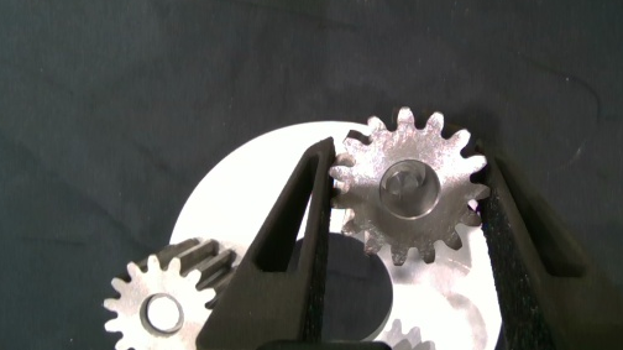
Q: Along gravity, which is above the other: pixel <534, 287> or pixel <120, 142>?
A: Pixel <534, 287>.
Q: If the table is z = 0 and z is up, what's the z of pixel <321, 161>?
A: 2.2 inches.
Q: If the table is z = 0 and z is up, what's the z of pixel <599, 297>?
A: 3.5 inches.
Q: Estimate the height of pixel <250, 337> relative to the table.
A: 3.9 inches.
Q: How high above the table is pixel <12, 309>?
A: 0.0 inches.
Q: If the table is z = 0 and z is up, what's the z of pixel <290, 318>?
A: 3.8 inches.
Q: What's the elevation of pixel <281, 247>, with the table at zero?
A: 3.0 inches.
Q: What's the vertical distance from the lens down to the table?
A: 6.4 inches.
